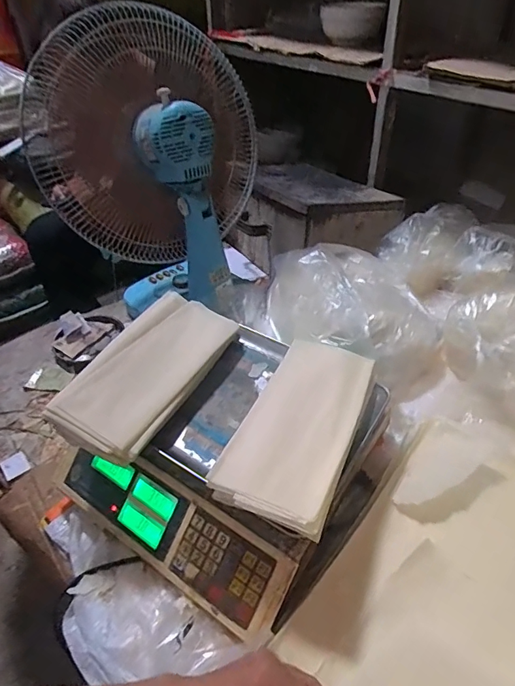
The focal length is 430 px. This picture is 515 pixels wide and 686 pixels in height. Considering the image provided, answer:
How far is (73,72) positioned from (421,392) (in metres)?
0.775

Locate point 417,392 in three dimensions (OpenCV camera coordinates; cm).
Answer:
(25.4, 8.0, 69.1)

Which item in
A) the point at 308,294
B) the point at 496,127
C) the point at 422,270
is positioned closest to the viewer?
the point at 308,294

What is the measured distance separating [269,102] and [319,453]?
133.1 cm

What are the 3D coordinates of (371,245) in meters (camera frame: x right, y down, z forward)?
(0.269, -0.230, 1.024)

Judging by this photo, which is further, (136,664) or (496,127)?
(496,127)

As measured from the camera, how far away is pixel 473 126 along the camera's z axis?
3.941 ft

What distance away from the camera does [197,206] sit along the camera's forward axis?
75.0cm

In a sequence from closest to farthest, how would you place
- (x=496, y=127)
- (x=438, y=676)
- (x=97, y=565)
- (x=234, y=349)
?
1. (x=438, y=676)
2. (x=97, y=565)
3. (x=234, y=349)
4. (x=496, y=127)

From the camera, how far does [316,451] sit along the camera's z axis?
0.459 meters

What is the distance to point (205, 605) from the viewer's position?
1.506 feet

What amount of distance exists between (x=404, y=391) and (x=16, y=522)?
1.968 feet

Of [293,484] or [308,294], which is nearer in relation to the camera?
[293,484]

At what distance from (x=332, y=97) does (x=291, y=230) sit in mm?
821

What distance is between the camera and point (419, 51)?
90.7 cm

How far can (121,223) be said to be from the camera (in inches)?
33.17

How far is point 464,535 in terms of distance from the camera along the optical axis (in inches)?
19.76

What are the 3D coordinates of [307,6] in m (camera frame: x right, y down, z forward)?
(0.161, -1.083, 1.399)

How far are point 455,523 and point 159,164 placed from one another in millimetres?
665

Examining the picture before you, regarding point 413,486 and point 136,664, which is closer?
point 136,664

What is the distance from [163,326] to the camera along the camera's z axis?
610mm

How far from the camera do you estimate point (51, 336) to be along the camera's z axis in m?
0.895

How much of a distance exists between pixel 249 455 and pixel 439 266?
61.5 cm
